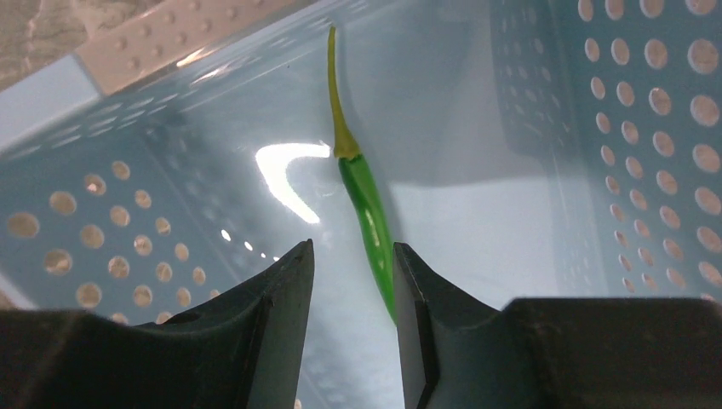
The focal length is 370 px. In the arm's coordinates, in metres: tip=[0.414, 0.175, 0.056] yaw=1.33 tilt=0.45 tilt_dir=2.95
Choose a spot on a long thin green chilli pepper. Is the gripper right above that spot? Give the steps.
Long thin green chilli pepper: at (357, 176)
Going straight down, the gripper lands at: (357, 217)
Offset right in the image ≈ 0.001 m
Offset up in the image ≈ 0.022 m
Image right, in the arm's axes = (cos(yaw), sin(yaw)) = (cos(1.33), sin(1.33)) = (0.238, 0.971)
Image up, in the arm's axes = (-sin(yaw), cos(yaw)) = (-0.971, 0.238)
Move = offset right · image right + offset up · image up = 0.001 · (0.238, 0.971) + 0.022 · (-0.971, 0.238) = (-0.021, 0.006) m
Goal = tip + move = (0.414, 0.175) + (-0.021, 0.006) = (0.393, 0.181) m
Distance to move = √((-0.021)² + 0.006²) = 0.022 m
Lined up (within 0.02 m)? 0.022 ≥ 0.02, so no
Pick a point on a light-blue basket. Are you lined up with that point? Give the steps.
Light-blue basket: at (532, 108)
Going straight down, the gripper lands at: (357, 217)
Offset right in the image ≈ 0.080 m
Offset up in the image ≈ 0.049 m
Image right, in the arm's axes = (cos(yaw), sin(yaw)) = (cos(1.33), sin(1.33)) = (0.238, 0.971)
Image up, in the arm's axes = (-sin(yaw), cos(yaw)) = (-0.971, 0.238)
Move = offset right · image right + offset up · image up = 0.080 · (0.238, 0.971) + 0.049 · (-0.971, 0.238) = (-0.029, 0.089) m
Goal = tip + move = (0.414, 0.175) + (-0.029, 0.089) = (0.385, 0.264) m
Distance to move = √((-0.029)² + 0.089²) = 0.094 m
Lined up (within 0.02 m)? 0.094 ≥ 0.02, so no
